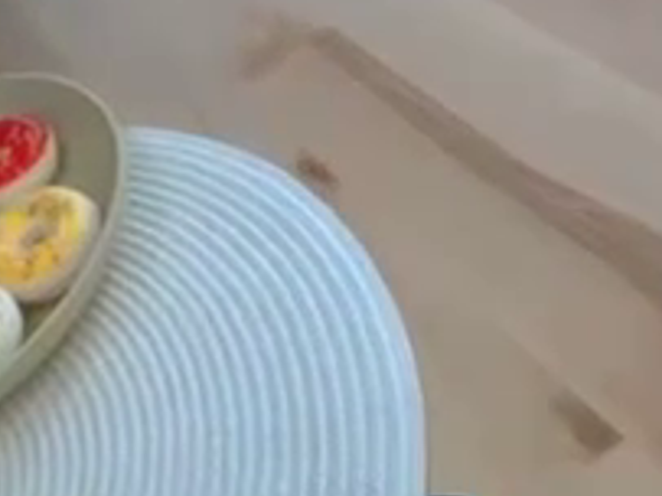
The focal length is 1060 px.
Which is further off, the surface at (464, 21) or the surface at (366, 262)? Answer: the surface at (464, 21)
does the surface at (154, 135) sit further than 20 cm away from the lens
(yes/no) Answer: yes
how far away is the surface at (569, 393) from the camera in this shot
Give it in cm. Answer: 30 cm
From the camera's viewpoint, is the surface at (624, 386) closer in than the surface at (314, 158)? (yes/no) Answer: yes
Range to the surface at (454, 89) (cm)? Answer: 40 cm
